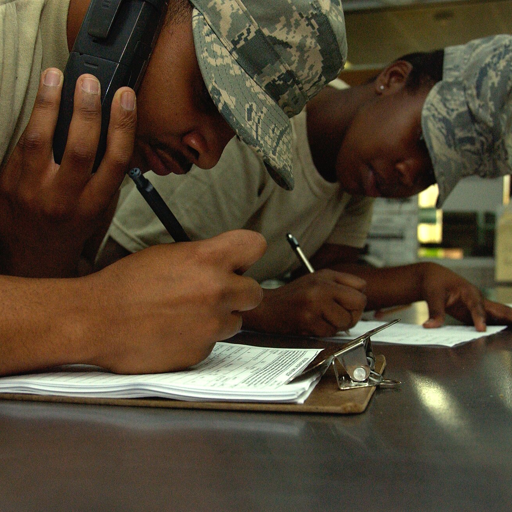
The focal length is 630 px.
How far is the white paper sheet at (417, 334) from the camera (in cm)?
103.9
